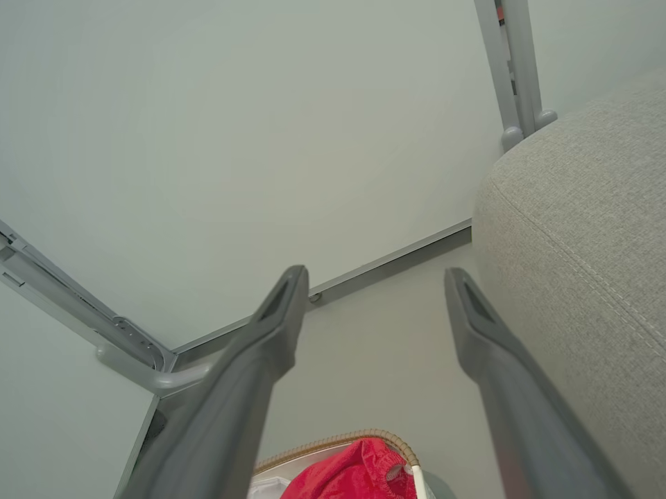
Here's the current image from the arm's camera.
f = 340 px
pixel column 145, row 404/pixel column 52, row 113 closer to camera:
pixel column 52, row 113
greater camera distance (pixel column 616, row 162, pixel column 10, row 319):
pixel column 10, row 319
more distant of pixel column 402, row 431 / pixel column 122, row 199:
pixel column 122, row 199
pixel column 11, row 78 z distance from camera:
55.6 cm
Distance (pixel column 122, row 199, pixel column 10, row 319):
28.2 cm
